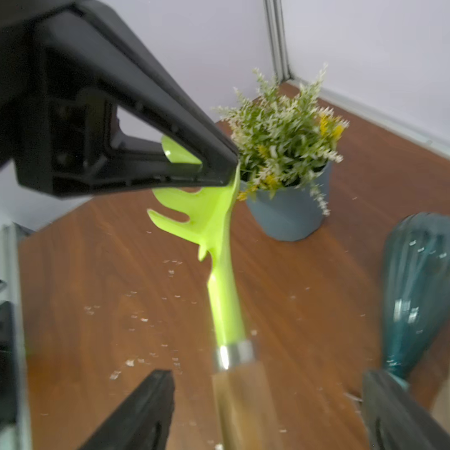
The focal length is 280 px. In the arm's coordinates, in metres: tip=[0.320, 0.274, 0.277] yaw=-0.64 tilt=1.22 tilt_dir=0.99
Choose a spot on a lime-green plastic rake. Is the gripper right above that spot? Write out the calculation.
Lime-green plastic rake: pixel (218, 232)
Where the gripper would land: (274, 404)
Error right in the image ≈ -0.024 m
Error up in the image ≈ 0.071 m
Image right, in the arm's axes = (cos(yaw), sin(yaw)) = (cos(-0.64), sin(-0.64)) = (0.802, -0.597)
Image up, in the arm's axes = (-sin(yaw), cos(yaw)) = (0.597, 0.802)
Move = error right * image right + error up * image up = -0.024 * (0.802, -0.597) + 0.071 * (0.597, 0.802) = (0.023, 0.071) m
Goal = tip + move = (0.320, 0.274) + (0.023, 0.071) = (0.343, 0.345) m
Length of the move = sqrt(0.023^2 + 0.071^2) = 0.075 m
Lined up (within 0.02 m)? 0.075 >= 0.02, so no
